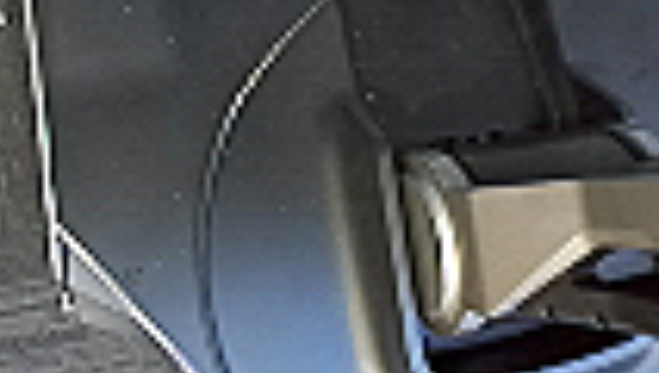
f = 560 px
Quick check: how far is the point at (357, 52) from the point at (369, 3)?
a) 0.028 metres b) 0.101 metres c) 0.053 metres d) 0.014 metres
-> c)
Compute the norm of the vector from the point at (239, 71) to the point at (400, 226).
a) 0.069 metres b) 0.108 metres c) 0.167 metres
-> c)
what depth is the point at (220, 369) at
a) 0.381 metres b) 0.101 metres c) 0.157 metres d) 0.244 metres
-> a)
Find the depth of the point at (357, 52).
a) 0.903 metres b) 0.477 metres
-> b)
